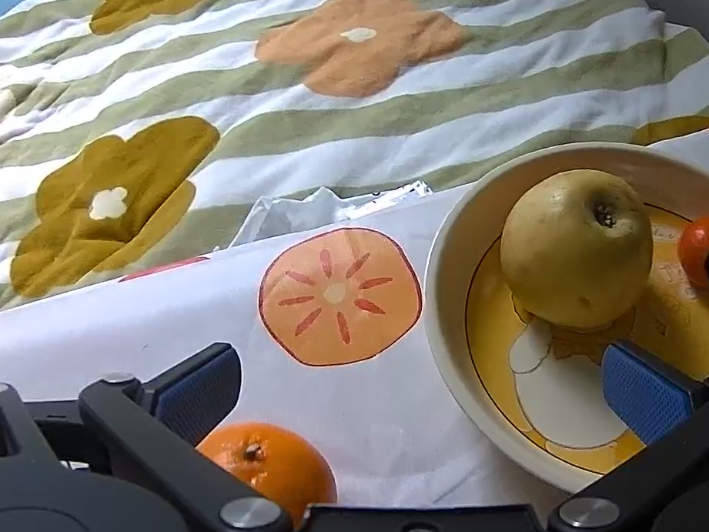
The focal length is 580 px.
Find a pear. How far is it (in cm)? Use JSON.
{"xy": [576, 249], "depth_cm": 23.2}
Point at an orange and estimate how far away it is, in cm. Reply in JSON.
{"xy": [269, 464], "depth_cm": 18.6}
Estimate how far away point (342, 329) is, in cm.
27.6
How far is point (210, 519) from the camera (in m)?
0.059
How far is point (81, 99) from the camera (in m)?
0.746
